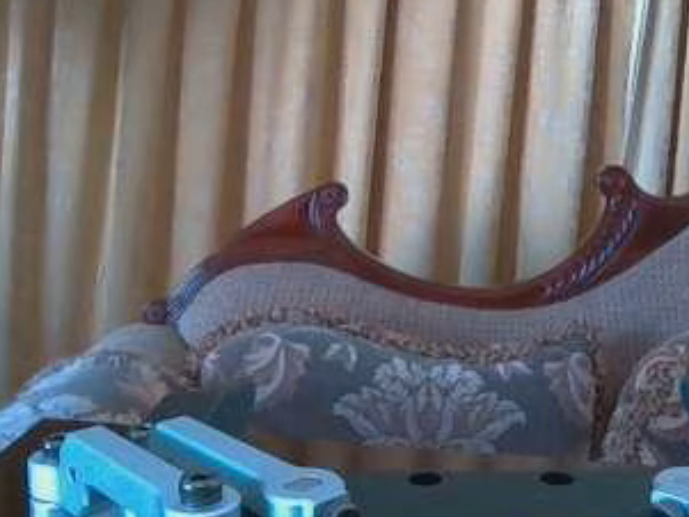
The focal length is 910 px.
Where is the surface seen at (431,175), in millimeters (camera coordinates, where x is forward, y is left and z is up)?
(2267, -222, 213)

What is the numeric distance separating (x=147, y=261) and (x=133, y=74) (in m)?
0.483

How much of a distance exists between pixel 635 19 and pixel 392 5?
0.615 meters

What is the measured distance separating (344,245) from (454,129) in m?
0.627

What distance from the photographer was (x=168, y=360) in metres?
1.591

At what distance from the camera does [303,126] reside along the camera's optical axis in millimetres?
2281

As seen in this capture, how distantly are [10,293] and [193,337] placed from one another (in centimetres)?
87.8

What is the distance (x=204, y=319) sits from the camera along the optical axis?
1716mm

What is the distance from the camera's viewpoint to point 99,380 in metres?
1.417

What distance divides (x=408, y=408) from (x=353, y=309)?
0.812ft

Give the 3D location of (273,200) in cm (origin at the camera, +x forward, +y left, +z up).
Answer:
(231.7, 17.7, 15.2)

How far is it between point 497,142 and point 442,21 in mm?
336

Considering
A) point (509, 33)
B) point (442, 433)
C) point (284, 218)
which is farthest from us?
point (509, 33)

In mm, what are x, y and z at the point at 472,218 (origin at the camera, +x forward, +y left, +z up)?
(2301, -331, 104)

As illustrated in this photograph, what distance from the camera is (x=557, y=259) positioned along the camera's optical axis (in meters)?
2.252

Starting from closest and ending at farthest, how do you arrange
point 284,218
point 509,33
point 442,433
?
point 442,433, point 284,218, point 509,33

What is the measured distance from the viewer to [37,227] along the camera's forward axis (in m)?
2.357

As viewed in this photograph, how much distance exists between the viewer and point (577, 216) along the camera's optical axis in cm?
223.3

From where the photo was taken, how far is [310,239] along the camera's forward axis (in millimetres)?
1785

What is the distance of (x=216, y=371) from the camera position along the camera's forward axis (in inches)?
60.22

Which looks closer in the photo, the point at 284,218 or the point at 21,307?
the point at 284,218

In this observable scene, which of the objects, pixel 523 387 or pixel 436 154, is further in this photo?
pixel 436 154

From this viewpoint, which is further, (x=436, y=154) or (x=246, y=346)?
(x=436, y=154)
